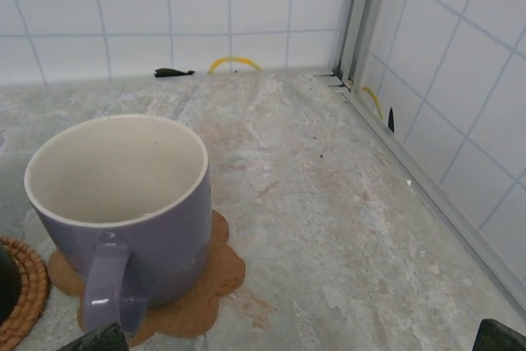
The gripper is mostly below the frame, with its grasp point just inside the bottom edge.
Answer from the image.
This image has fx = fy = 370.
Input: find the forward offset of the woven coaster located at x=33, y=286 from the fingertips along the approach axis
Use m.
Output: 0.108 m.
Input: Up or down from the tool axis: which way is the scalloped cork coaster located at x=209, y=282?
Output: Down.
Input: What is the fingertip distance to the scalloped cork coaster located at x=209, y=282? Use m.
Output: 0.157 m.
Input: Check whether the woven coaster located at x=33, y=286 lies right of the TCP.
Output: No.
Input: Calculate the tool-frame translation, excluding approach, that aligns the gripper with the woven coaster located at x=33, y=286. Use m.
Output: 0.164 m to the left, 0.069 m down.
